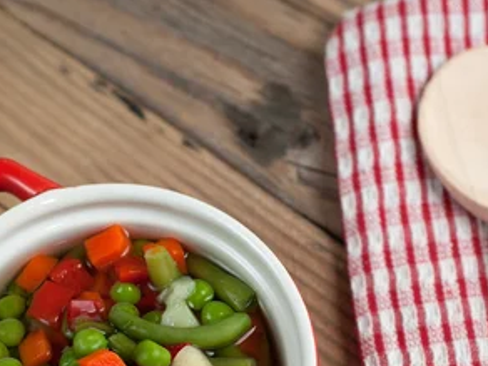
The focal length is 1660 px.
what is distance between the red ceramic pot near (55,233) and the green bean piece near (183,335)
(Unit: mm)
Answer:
approximately 47 millimeters
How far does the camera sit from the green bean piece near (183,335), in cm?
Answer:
approximately 46.5 centimeters
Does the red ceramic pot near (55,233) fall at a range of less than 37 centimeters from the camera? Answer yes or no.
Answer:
no
